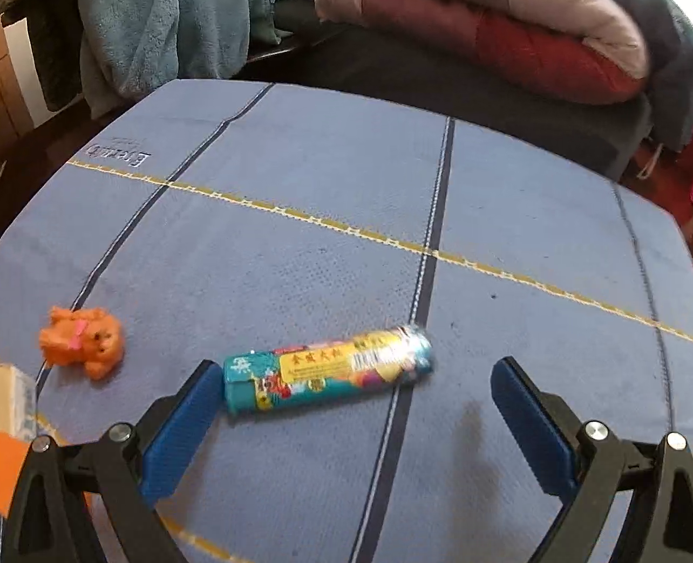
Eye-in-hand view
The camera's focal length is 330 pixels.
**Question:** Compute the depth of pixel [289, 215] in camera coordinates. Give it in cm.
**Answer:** 17.3

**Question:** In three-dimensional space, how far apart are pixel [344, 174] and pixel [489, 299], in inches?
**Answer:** 4.4

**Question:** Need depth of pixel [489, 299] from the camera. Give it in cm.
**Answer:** 15.1

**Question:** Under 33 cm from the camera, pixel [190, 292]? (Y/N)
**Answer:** Y

